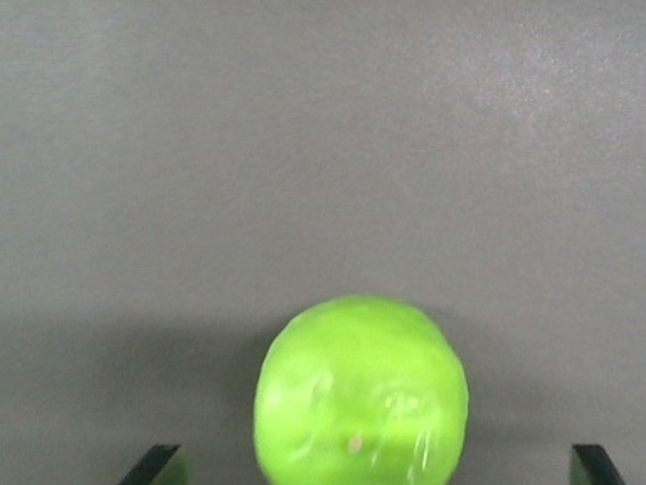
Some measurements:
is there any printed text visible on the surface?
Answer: No, none visible
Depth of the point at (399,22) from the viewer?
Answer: 258 millimetres.
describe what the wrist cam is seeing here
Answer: A shiny, bright green rounded object sits at the bottom of the frame on a plain grey surface, partly cut off by the lower edge. Dark gripper tips show at the bottom on either side of it. The rest of the surface is empty, with soft shadows around the object and a brighter patch at the upper right.
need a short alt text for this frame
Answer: Shiny green round object between gripper tips
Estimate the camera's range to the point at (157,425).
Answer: 277 millimetres.
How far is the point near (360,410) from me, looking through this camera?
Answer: 190 millimetres.
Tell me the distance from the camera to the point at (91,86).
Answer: 274 millimetres.
